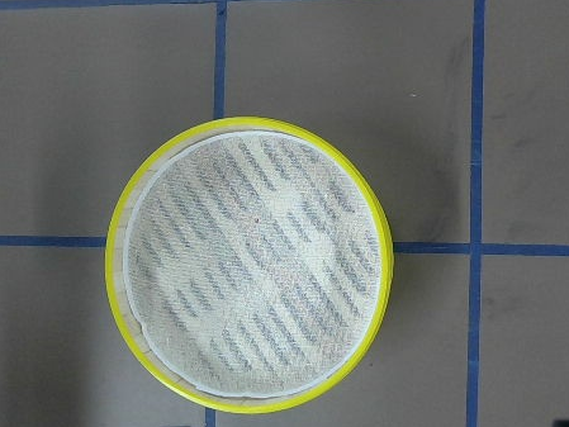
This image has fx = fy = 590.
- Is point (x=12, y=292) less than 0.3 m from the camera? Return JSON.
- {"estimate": false}
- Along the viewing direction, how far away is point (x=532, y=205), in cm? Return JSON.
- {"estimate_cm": 51}
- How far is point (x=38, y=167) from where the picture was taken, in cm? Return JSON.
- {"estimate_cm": 61}
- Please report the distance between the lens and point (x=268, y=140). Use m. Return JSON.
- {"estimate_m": 0.45}
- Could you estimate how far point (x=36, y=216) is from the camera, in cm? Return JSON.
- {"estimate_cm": 61}
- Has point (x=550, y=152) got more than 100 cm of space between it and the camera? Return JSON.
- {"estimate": false}
